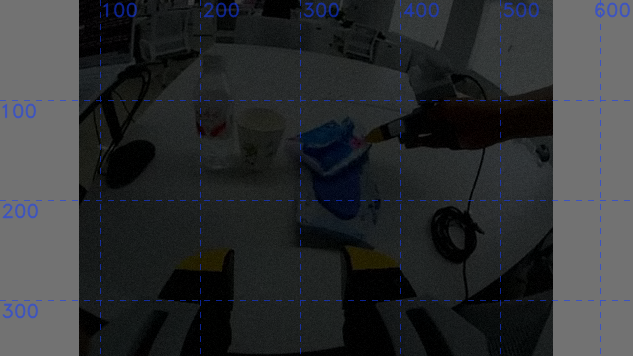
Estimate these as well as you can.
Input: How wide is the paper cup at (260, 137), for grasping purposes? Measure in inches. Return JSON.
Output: {"estimate_in": 2.4}
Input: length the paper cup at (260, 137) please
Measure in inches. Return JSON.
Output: {"estimate_in": 3.8}
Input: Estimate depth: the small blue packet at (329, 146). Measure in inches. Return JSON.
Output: {"estimate_in": 14.4}
